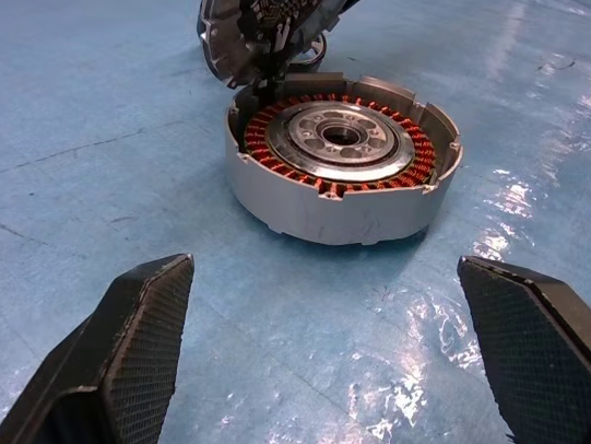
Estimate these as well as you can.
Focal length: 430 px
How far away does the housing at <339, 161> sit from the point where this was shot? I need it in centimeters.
16.0
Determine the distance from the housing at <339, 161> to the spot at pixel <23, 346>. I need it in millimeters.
118
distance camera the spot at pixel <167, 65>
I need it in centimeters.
26.2
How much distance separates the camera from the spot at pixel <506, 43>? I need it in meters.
0.356
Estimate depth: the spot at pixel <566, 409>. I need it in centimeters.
6.6
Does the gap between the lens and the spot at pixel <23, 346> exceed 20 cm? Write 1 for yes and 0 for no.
0
